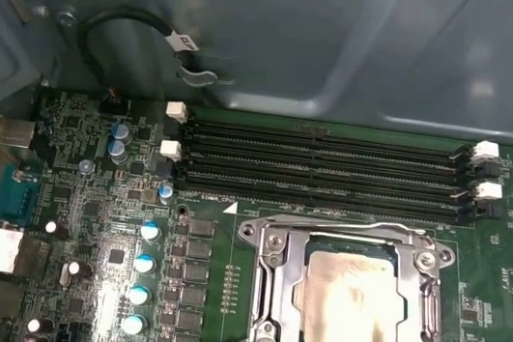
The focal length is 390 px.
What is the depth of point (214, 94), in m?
0.193
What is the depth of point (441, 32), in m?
0.135
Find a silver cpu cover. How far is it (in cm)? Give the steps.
Location: (346, 306)
Edge pixels: (253, 301), (439, 315)
Span in the image = √((439 - 253)² + (315 - 301)²) = 187 px
Physical span ≈ 8.2 cm
Depth = focal length · physical span / span in the image = 390 · 8.2 / 187 = 17.1 cm
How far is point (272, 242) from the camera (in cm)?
17.4
